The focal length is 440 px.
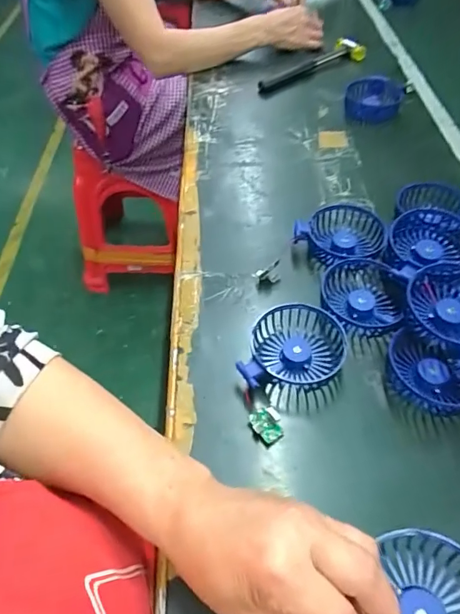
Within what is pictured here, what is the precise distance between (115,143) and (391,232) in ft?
2.360

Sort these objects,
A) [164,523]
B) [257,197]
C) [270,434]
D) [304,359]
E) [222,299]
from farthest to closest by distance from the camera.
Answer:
[257,197] → [222,299] → [304,359] → [270,434] → [164,523]

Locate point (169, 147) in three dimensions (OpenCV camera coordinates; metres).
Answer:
(-0.141, -0.372, 1.032)

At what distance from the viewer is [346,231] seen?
528mm

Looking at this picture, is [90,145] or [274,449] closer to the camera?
[274,449]

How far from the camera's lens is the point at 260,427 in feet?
1.261

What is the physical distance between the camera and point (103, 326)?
1376 mm

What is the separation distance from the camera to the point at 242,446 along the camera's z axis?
0.391m

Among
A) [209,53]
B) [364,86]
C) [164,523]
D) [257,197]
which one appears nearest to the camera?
[164,523]

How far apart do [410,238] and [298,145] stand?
10.17 inches

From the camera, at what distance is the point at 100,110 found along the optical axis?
92.4cm

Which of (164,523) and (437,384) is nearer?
(164,523)

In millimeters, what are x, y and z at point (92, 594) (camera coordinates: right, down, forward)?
(-73, 153, 235)

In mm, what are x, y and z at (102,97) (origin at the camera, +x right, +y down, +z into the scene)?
(-260, -427, 900)

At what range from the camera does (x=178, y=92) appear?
966 millimetres

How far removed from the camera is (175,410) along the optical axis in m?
0.408

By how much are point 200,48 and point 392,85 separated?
0.344 metres

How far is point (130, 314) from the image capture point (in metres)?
1.359

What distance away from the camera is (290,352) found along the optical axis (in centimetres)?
43.2

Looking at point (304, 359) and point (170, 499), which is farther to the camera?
point (304, 359)

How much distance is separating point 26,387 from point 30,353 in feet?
0.097

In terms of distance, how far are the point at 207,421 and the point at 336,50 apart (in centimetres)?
75.5

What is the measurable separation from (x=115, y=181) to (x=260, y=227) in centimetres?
65.8
